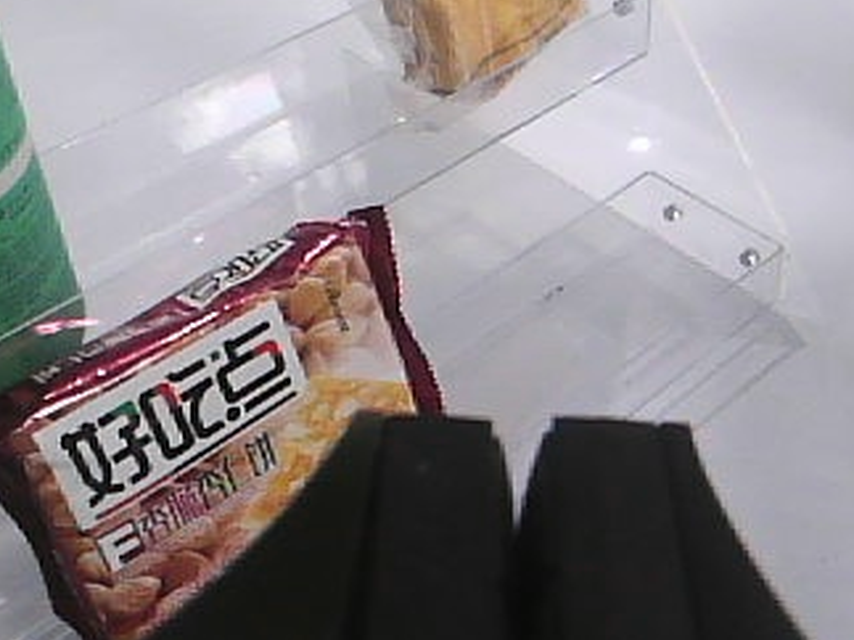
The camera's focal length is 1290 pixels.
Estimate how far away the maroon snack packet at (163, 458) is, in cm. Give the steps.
Actual span ≈ 13.3 cm
Opposite edges: (29, 542), (400, 313)
Span in the image = √((400 − 29)² + (542 − 313)²) = 436 px
Depth = focal length × actual span ÷ span in the image = 1290 × 13.3 ÷ 436 = 39.4 cm
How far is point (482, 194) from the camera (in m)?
0.633
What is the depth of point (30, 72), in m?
0.732
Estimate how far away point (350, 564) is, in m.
0.089
